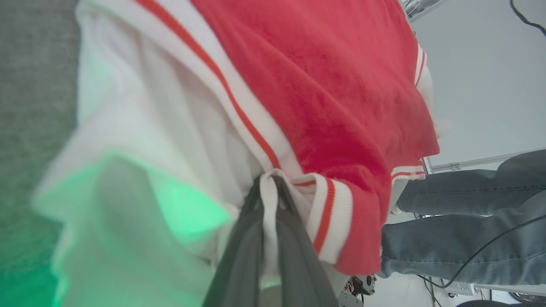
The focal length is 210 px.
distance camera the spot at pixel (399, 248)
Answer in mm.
513 mm
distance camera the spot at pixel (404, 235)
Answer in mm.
522 mm
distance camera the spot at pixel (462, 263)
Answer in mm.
435 mm
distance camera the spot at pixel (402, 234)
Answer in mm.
528 mm
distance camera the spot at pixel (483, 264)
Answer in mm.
415 mm
